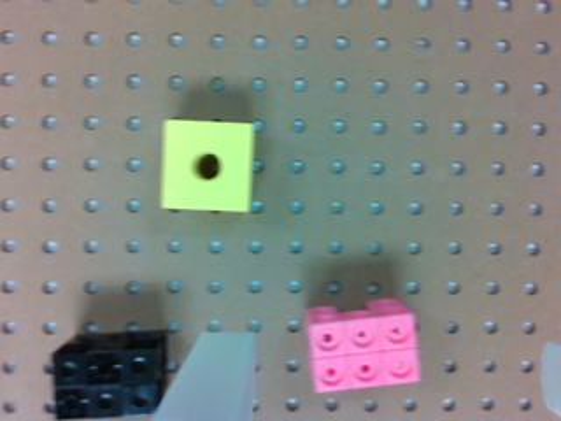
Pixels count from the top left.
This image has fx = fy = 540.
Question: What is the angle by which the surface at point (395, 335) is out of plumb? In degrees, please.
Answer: About 82°

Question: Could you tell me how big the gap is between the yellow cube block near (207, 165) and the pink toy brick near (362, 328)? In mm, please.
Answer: About 82 mm

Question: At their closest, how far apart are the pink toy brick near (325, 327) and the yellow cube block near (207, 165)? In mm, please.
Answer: About 72 mm

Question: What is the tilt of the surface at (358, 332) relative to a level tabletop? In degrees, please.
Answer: About 4°

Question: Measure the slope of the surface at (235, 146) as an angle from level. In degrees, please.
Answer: About 1°

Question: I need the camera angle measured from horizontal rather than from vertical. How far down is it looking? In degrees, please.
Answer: About 86°

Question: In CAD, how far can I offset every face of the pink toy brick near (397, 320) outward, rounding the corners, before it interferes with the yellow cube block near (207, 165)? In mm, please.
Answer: About 94 mm

